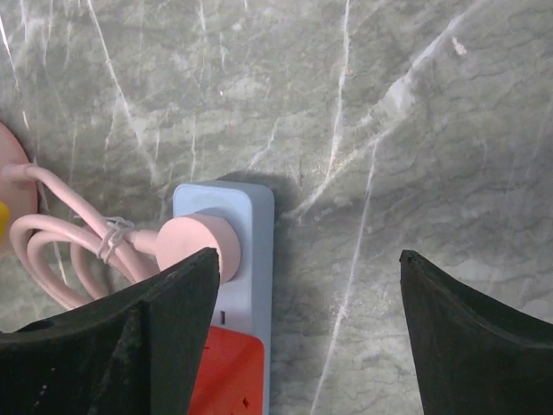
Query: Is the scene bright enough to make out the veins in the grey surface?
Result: Yes, the lighting is bright enough to see the pale veins clearly.
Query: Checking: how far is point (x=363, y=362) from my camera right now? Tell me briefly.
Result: 19.8 centimeters or so.
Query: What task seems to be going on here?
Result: Possibly plugging in or unplugging something
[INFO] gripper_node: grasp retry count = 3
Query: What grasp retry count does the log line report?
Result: The log line reports a grasp retry count of 3.
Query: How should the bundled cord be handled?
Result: Move it gently and avoid pulling hard on the cord, so it isn't strained.
